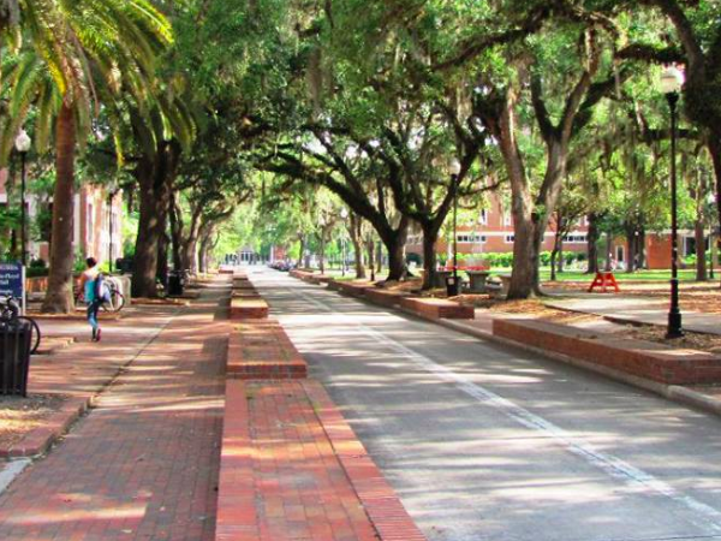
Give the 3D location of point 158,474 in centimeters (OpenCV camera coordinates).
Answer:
(-167, 168, 782)

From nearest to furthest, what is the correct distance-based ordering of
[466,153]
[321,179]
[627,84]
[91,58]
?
[91,58]
[627,84]
[466,153]
[321,179]

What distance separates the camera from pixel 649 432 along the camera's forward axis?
31.8ft

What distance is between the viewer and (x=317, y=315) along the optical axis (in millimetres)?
29026

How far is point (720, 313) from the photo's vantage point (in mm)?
24740

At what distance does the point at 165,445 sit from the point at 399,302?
23.0 m

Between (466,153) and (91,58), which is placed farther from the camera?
(466,153)

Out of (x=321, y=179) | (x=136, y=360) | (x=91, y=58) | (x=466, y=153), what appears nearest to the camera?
(x=136, y=360)

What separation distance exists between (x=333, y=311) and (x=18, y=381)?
798 inches

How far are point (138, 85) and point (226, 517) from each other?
17.3 m

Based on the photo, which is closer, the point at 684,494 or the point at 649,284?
the point at 684,494

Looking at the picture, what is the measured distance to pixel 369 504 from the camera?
6112 millimetres

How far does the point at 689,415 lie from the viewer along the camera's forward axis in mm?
10779

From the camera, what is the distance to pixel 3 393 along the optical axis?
429 inches

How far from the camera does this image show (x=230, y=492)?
20.2 ft

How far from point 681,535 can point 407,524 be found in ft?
5.84

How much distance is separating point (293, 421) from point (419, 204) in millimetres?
30780

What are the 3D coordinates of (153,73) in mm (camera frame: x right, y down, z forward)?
(-4358, -4129, 20025)

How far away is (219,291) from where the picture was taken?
51225 mm

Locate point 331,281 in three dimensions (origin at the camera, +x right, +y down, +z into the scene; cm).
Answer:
(-180, 70, 5825)

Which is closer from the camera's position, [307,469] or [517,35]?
[307,469]

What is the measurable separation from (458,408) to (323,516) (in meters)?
5.42

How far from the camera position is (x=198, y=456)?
8542 mm
